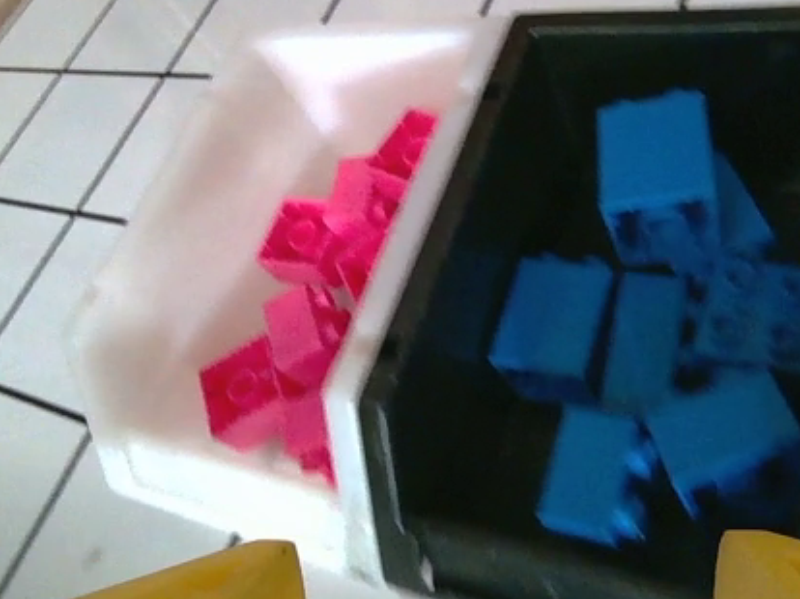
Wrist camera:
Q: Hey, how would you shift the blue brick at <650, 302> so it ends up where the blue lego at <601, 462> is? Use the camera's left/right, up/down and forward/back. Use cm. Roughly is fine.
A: 2 centimetres to the left, 4 centimetres down and 3 centimetres back.
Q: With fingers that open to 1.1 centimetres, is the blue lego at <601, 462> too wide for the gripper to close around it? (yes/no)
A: Yes.
